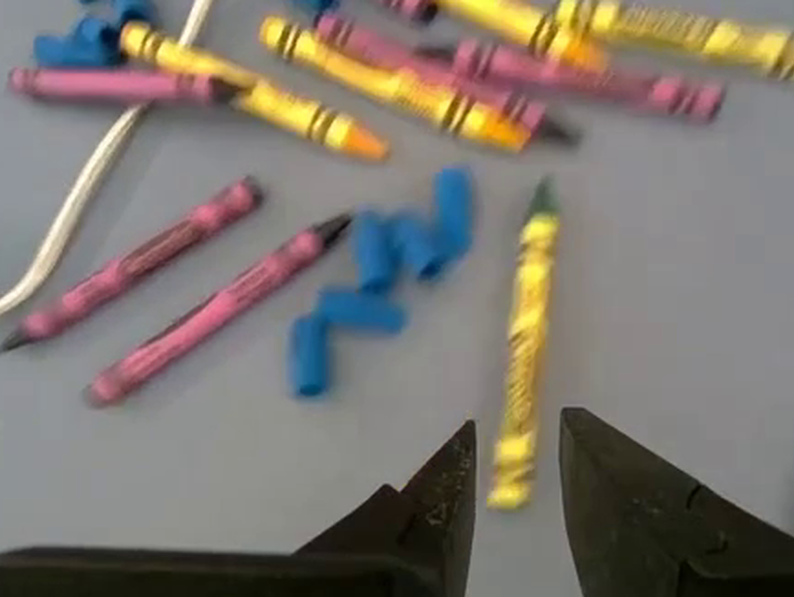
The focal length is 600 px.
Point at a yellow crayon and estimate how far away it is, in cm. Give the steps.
Location: (306, 118)
Endpoints: (121, 32), (385, 155)
Size in the image = √((385 - 121)² + (155 - 32)²) = 291 px
True size ≈ 9.3 cm
Distance = focal length × true size / size in the image = 600 × 9.3 / 291 = 19.2 cm
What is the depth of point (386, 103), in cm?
18.4
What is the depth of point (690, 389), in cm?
15.9
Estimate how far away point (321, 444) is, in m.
0.166
